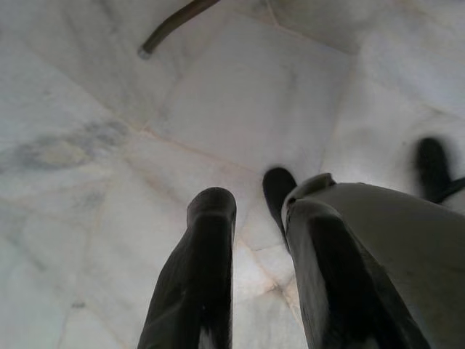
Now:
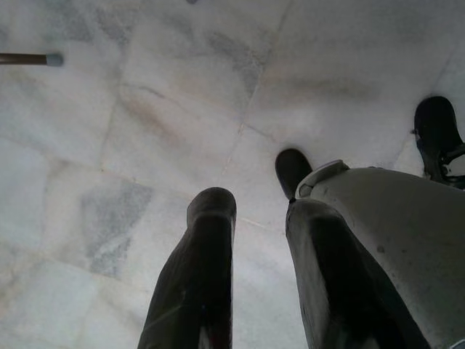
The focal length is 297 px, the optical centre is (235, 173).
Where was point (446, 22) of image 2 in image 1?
out of view
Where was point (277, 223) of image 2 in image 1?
hidden
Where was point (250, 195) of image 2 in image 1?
hidden
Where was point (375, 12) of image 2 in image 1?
out of view
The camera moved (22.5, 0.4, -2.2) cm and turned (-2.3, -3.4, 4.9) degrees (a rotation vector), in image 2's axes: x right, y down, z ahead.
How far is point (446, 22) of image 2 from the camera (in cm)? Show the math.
In image 1: out of view, so can't triangulate
Depth by eye ~ 54.0 cm
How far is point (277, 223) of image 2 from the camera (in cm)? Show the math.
In image 1: hidden, so can't triangulate
Depth by eye ~ 64.2 cm
